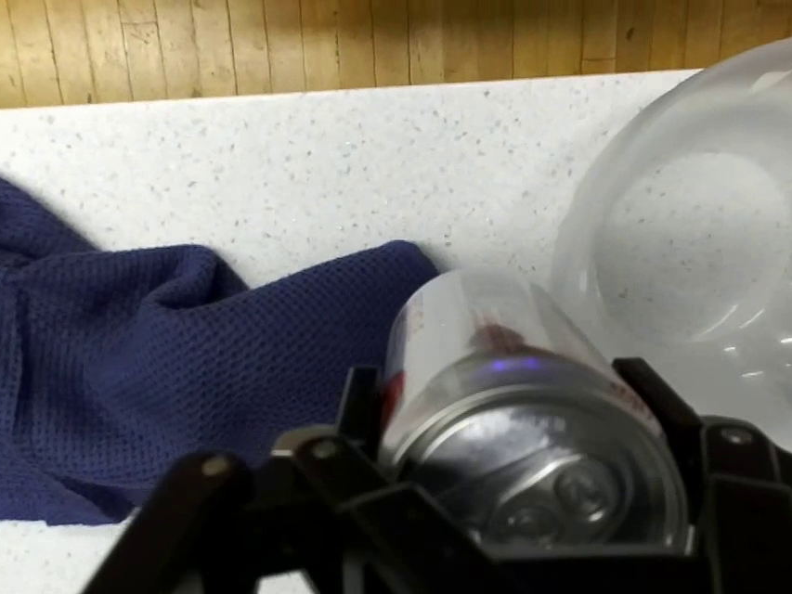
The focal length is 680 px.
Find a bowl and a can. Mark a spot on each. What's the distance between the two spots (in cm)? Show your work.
Bowl: at (698, 251), depth ≈ 36.0 cm
Can: at (540, 445), depth ≈ 12.7 cm
Gap across the image ≈ 15.6 cm
Depth gap = 36.0 - 12.7 = 23.3 cm
Total distance = √(gap across the image² + depth gap²) = √(15.6² + 23.3²) = 28.0 cm
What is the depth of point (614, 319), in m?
0.37
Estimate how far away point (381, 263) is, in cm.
33.7
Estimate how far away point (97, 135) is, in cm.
32.7
